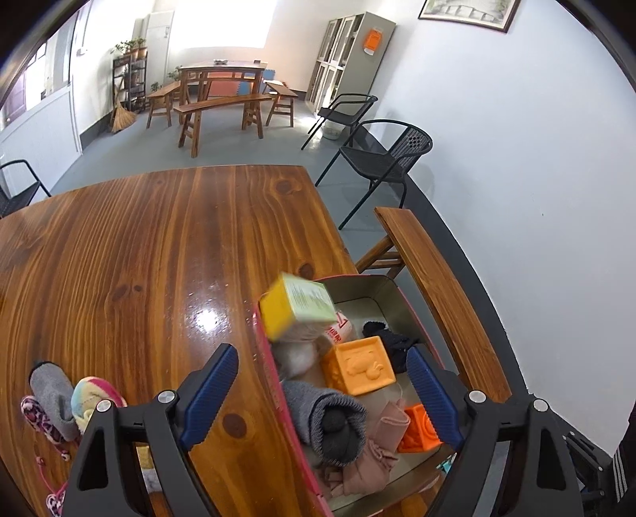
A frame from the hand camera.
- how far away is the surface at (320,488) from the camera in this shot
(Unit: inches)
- 6in.
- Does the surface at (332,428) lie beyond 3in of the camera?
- Yep.
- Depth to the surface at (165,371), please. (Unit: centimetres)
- 22cm.
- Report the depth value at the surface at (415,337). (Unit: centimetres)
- 28cm.
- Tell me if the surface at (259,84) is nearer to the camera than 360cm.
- Yep.
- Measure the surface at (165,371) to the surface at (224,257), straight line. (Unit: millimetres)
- 177mm.
